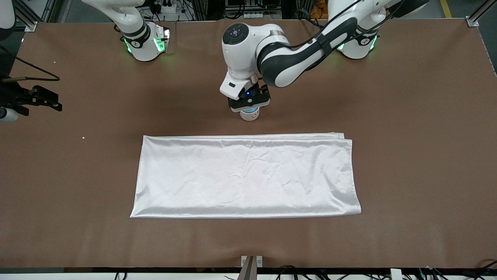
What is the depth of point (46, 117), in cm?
118.2
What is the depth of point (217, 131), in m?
1.141
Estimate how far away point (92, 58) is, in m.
1.290
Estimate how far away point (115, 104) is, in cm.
119.3
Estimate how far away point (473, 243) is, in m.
0.961
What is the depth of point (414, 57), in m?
1.259
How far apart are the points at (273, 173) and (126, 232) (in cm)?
62.3
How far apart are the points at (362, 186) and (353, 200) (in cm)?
8.3
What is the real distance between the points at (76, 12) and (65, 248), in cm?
237.3
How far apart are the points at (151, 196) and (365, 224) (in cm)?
85.8
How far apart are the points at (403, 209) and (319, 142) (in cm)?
41.6
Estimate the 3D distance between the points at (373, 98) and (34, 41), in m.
1.726
